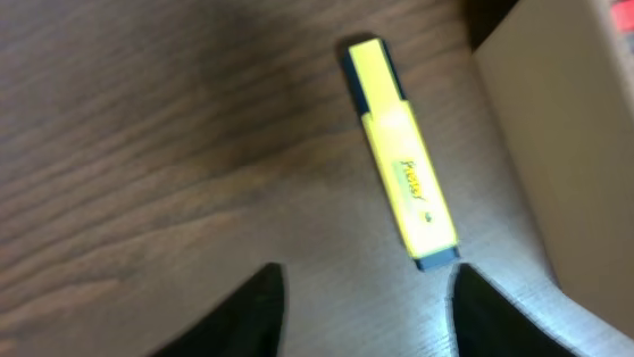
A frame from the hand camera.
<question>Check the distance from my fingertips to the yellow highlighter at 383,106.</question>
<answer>10.2 cm</answer>
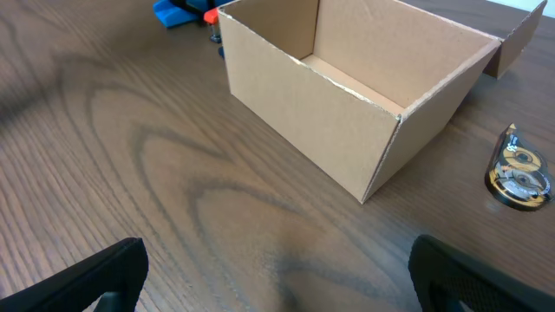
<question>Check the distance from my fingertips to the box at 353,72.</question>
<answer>27.7 cm</answer>
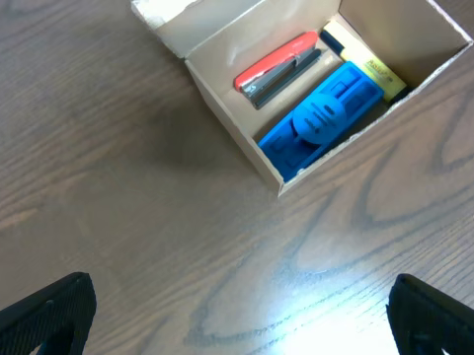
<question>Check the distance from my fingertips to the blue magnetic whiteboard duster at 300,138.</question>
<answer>24.7 cm</answer>
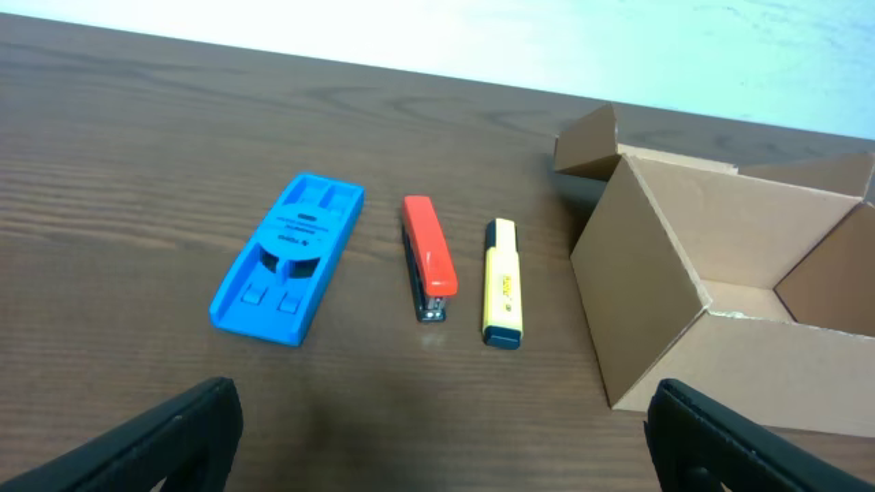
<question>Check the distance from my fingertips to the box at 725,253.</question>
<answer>32.5 cm</answer>
